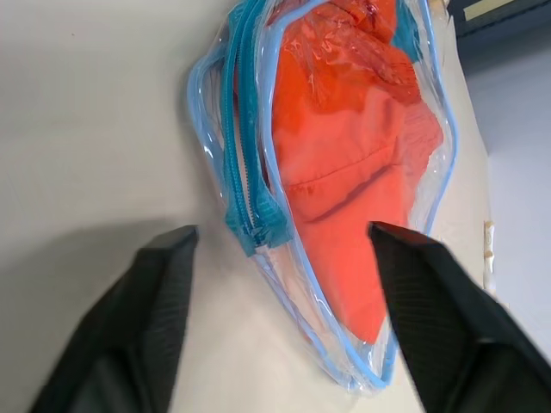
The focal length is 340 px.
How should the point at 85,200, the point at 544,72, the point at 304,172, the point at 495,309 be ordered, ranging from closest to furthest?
the point at 495,309 < the point at 85,200 < the point at 304,172 < the point at 544,72

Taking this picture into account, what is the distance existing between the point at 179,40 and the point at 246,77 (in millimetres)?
37

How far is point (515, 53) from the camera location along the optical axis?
867 mm

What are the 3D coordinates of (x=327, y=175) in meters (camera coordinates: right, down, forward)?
(0.026, -0.014, 0.157)

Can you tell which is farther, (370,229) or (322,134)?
(322,134)

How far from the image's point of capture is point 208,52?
0.127m

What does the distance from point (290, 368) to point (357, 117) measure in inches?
4.98

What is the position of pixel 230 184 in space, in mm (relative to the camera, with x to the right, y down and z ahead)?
(-12, -7, 106)

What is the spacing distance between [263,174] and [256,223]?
1.6 cm

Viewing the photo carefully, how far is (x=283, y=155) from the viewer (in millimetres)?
131

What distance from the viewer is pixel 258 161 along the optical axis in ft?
0.342

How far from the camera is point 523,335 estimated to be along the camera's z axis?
60 mm

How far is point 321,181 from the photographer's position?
0.152 meters

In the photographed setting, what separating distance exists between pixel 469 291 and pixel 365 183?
126mm

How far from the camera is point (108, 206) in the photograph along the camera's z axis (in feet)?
0.310

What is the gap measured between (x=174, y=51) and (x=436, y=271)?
11.0 centimetres

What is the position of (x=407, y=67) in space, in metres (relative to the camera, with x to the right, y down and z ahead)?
(0.089, -0.090, 0.217)

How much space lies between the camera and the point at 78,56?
0.312 ft

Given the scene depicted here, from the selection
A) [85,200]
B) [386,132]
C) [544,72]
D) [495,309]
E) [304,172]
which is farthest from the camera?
[544,72]

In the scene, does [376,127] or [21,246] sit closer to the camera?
[21,246]

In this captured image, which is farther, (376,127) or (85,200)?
(376,127)

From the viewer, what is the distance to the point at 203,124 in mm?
119

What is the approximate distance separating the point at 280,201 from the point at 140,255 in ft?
0.155
